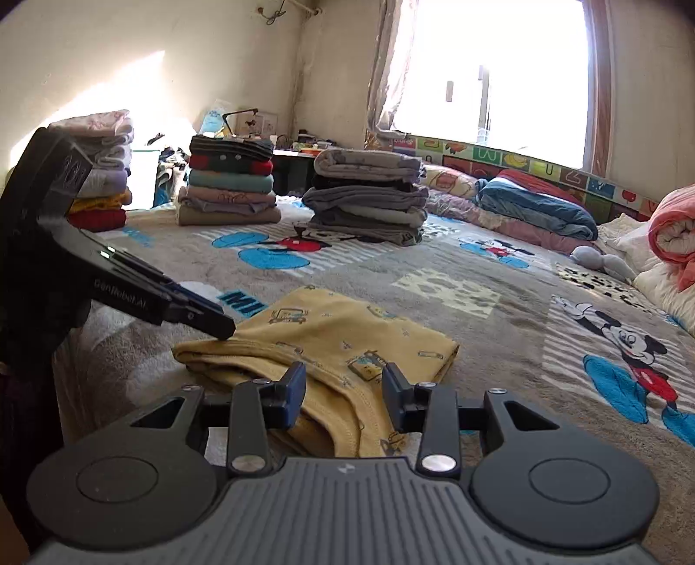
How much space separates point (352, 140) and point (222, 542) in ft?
7.851

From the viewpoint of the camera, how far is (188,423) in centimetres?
6.7

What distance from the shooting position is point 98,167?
49.2 centimetres

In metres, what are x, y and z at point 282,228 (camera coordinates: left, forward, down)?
(0.134, 0.695, -0.141)

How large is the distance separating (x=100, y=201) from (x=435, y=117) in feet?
6.347

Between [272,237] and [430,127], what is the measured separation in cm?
170.7

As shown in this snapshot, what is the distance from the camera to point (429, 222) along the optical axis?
111.7 centimetres

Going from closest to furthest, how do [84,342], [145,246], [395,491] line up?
[395,491] < [84,342] < [145,246]

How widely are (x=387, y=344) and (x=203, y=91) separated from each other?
220.2cm

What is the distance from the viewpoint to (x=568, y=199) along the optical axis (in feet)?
4.339

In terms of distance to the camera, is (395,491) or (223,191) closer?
(395,491)

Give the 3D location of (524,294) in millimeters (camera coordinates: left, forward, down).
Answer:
(-305, 488, 2)

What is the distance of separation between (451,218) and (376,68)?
1198 mm

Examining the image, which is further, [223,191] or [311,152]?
[311,152]

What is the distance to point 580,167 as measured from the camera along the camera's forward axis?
4.686 feet

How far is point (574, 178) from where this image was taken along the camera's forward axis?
4.427ft

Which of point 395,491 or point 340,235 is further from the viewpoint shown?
point 340,235

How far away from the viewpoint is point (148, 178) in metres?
1.283

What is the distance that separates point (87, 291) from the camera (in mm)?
135

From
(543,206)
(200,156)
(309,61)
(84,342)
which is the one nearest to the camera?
(84,342)

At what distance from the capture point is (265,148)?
668 millimetres

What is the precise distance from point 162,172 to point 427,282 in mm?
1432

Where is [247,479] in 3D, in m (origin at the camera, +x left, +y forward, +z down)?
(0.018, 0.051, 0.035)
